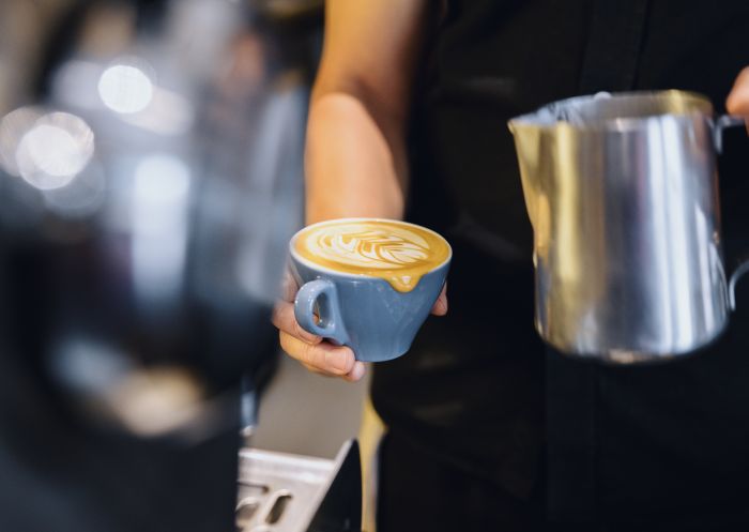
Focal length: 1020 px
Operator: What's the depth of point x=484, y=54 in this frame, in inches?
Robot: 36
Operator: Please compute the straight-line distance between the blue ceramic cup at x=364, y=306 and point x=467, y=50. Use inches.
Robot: 15
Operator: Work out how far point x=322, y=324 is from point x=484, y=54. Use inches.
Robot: 15
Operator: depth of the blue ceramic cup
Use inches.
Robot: 24
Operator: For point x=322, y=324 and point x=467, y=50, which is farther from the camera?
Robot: point x=467, y=50
